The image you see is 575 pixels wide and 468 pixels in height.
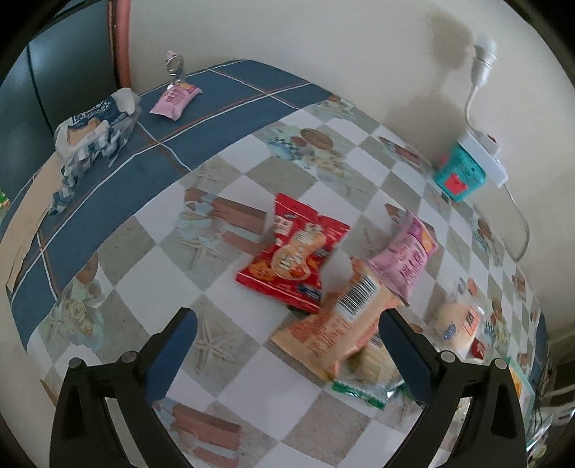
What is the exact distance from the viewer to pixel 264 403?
0.147 meters

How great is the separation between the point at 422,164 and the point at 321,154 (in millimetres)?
230

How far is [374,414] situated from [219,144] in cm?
35.5

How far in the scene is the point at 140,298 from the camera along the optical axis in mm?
160

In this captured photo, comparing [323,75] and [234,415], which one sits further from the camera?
[323,75]

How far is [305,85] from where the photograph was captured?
39.0cm

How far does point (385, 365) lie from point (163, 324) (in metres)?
0.193

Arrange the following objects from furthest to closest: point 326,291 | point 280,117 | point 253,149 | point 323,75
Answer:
point 323,75, point 280,117, point 253,149, point 326,291

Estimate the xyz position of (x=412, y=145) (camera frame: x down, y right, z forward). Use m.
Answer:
(-0.213, 0.263, 0.372)

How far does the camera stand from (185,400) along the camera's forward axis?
0.134 m

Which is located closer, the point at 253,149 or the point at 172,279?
the point at 172,279

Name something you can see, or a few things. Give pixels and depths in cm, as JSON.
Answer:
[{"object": "tabletop", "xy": [222, 364], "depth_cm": 15.5}]

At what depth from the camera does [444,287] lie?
0.235 metres

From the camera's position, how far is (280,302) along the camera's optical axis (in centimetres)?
18.8

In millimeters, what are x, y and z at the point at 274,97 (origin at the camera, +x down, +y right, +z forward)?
(-277, -23, 339)

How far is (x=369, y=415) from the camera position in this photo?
155 mm

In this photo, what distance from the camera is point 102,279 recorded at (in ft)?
0.510

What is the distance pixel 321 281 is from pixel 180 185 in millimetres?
180
